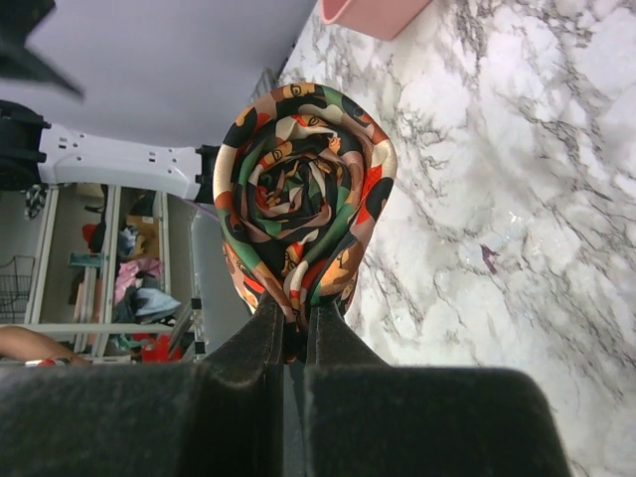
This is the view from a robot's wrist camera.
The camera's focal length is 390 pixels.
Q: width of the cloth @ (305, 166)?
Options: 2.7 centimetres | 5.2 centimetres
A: 5.2 centimetres
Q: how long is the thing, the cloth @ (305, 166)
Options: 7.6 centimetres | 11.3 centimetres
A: 7.6 centimetres
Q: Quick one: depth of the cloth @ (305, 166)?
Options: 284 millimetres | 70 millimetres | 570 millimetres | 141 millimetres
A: 141 millimetres
